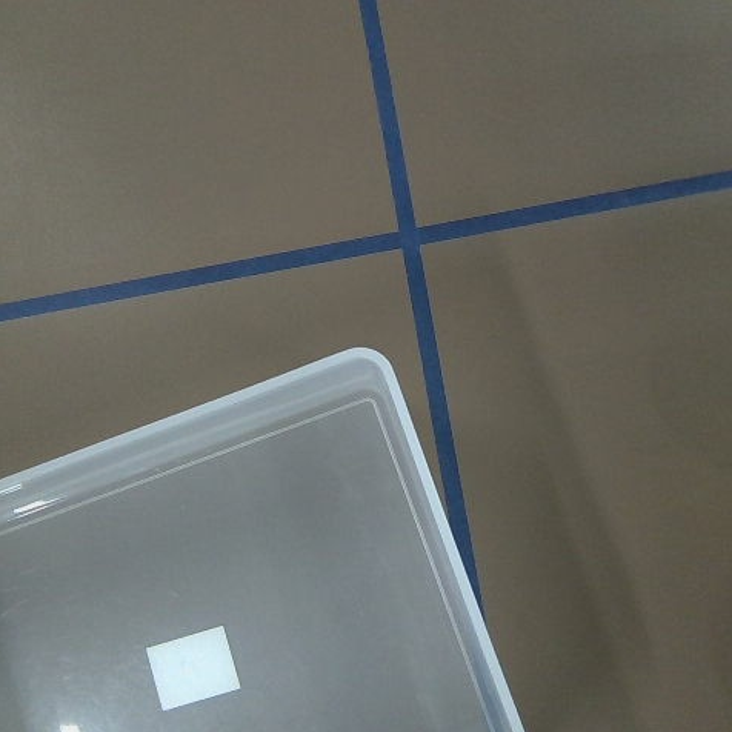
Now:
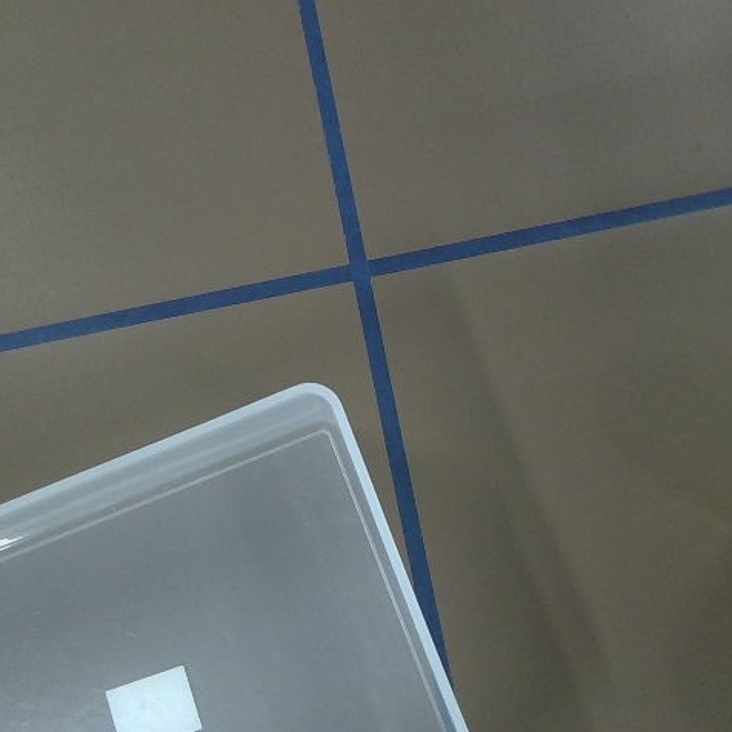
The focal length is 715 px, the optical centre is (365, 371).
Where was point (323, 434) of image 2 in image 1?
[368, 402]
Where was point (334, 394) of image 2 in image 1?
[386, 359]
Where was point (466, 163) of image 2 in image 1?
[520, 131]
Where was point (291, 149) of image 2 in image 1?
[342, 112]
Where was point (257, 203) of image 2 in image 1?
[306, 166]
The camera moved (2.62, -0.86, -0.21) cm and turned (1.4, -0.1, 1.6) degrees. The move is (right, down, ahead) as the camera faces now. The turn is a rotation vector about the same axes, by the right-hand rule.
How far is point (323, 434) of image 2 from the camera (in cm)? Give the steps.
Same point in image 1: (368, 402)
Lens distortion: small
With the camera's turn undone = (368, 402) rotated by (-1.4, 0.1, -1.6) degrees = (370, 419)
Parallax in x = 370 - 323 = 47 px
Pixels from centre = 370 - 365 = 5 px
Depth = (focal length × move right - pixels from centre × move ahead) / parallax = (715 × 2.62 - 5 × (-0.21)) / 47 = (1873.3 - (-1.05)) / 47 = 1874.35 / 47 = 39.9 cm
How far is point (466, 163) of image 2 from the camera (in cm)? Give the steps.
Same point in image 1: (520, 131)
Lens distortion: small
With the camera's turn undone = (520, 131) rotated by (-1.4, 0.1, -1.6) degrees = (514, 146)
Parallax in x = 514 - 466 = 48 px
Pixels from centre = 514 - 365 = 149 px
Depth = (focal length × move right - pixels from centre × move ahead) / parallax = (715 × 2.62 - 149 × (-0.21)) / 48 = (1873.3 - (-31.29)) / 48 = 1904.59 / 48 = 39.7 cm
